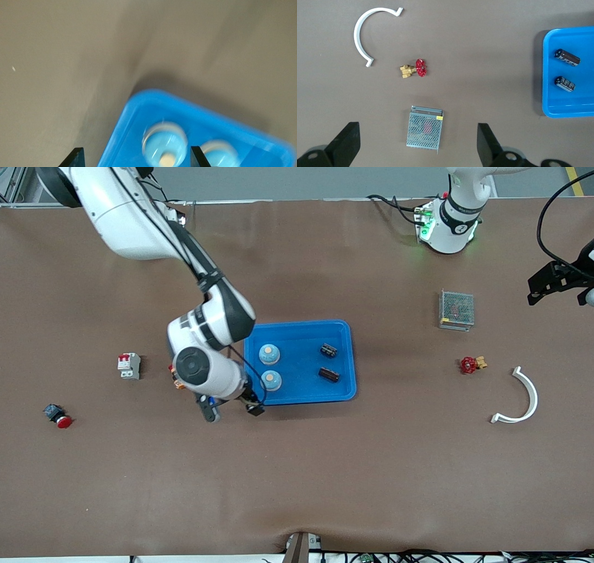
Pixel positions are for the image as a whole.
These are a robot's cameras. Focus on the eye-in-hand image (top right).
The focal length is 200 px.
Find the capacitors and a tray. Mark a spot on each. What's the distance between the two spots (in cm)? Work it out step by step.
Capacitors: pixel (564, 83), depth ≈ 56.9 cm
Tray: pixel (553, 88), depth ≈ 60.2 cm
Difference across the image ≈ 2.1 cm
Depth difference = 60.2 - 56.9 = 3.3 cm
Straight-line distance = sqrt(difference across the image^2 + depth difference^2) = sqrt(2.1^2 + 3.3^2) = 3.9 cm
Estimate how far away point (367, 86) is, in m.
0.618
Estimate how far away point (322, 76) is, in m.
0.616
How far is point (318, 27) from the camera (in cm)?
59.5
